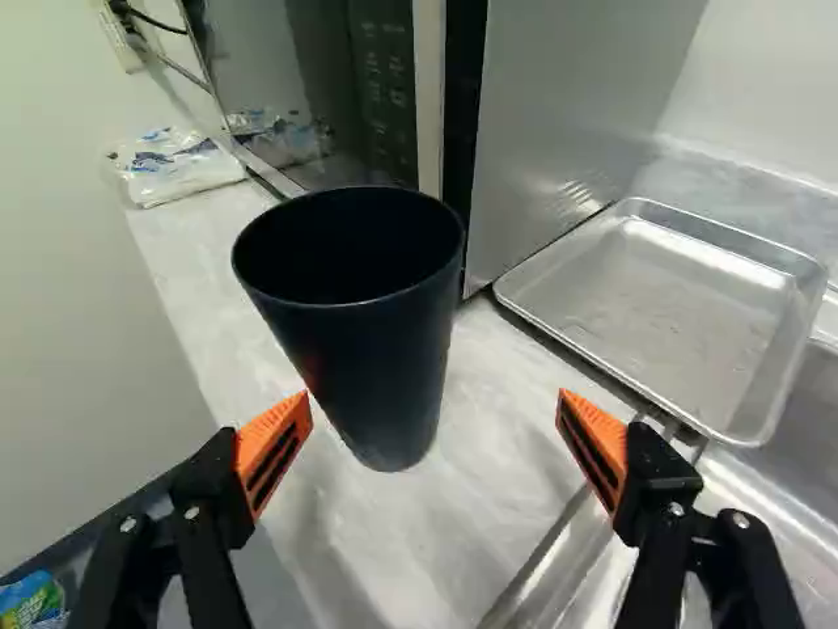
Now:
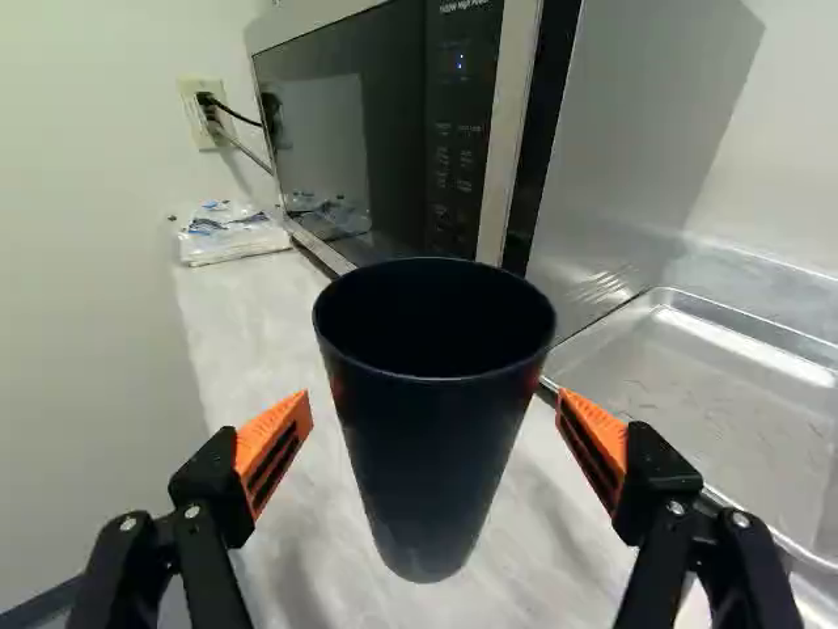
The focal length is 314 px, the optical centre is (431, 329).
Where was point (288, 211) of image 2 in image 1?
[236, 135]
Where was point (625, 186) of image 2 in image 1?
[581, 86]
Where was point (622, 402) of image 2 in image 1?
[580, 315]
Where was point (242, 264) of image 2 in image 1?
[197, 200]
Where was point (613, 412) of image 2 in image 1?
[566, 324]
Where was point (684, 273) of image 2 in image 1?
[656, 180]
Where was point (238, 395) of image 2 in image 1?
[214, 335]
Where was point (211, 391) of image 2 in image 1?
[187, 333]
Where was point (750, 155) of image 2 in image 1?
[732, 42]
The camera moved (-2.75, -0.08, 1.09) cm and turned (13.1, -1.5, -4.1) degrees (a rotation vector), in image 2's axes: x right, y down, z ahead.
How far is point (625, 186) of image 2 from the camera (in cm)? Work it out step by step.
In image 1: (581, 86)
Lens distortion: small
With the camera's turn undone = (581, 86) rotated by (-13.1, 1.5, 4.1) degrees = (584, 193)
Disparity in x = 584 - 625 = -41 px
Pixels from centre = 584 - 431 = 153 px
Depth = (focal length * move right - pixels from centre * move ahead) / disparity = (314 * (-2.75) - 153 * 1.09) / (-41) = (-863.5 - 166.77) / (-41) = -1030.27 / (-41) = 25.1 cm
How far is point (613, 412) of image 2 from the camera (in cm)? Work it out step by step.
In image 1: (566, 324)
Lens distortion: small
With the camera's turn undone = (566, 324) rotated by (-13.1, 1.5, 4.1) degrees = (577, 408)
Disparity in x = 577 - 613 = -36 px
Pixels from centre = 577 - 431 = 146 px
Depth = (focal length * move right - pixels from centre * move ahead) / disparity = (314 * (-2.75) - 146 * 1.09) / (-36) = (-863.5 - 159.14) / (-36) = -1022.64 / (-36) = 28.4 cm
